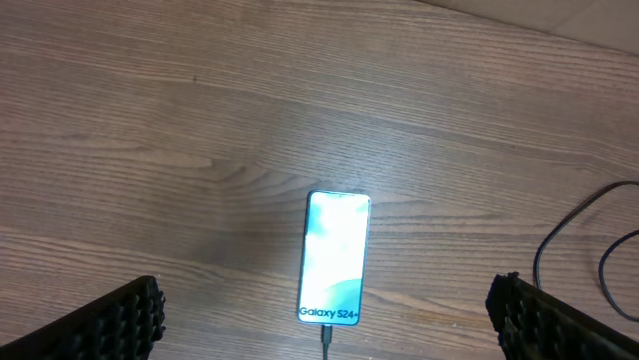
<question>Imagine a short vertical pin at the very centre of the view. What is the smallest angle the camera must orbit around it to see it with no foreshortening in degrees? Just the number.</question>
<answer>84</answer>
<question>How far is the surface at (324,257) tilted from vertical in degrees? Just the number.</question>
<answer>89</answer>
